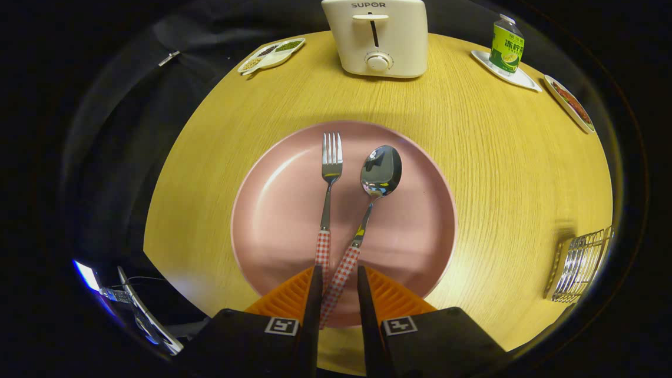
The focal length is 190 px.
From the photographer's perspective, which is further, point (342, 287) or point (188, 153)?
point (188, 153)

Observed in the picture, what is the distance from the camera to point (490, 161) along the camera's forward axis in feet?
0.525

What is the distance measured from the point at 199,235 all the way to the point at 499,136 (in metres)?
0.426

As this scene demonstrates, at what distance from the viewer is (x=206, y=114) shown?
1.091 feet

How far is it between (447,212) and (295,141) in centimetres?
16.4

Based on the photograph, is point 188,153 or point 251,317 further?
point 188,153

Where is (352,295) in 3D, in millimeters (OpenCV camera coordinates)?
(14, 106, 144)

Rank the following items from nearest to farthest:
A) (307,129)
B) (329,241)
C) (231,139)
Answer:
1. (329,241)
2. (307,129)
3. (231,139)

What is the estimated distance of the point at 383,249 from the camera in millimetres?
155

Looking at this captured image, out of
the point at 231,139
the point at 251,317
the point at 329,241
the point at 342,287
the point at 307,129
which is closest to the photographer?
the point at 251,317

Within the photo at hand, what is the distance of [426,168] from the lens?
0.502ft

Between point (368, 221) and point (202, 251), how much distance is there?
229mm

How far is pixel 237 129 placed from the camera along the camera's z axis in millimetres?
271

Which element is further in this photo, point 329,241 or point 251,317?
point 329,241

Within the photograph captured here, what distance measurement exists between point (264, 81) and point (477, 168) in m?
0.401

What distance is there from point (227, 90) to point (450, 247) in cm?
52.3

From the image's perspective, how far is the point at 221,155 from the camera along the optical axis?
0.849 feet

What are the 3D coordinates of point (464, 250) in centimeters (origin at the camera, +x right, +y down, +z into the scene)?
(11.8, 6.4, 14.0)

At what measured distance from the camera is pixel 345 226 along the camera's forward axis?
170 mm

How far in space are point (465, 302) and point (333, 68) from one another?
418mm

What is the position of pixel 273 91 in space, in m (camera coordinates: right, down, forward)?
(-0.111, -0.197, 0.287)

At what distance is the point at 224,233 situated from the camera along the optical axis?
0.209 meters

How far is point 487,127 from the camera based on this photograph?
172 millimetres
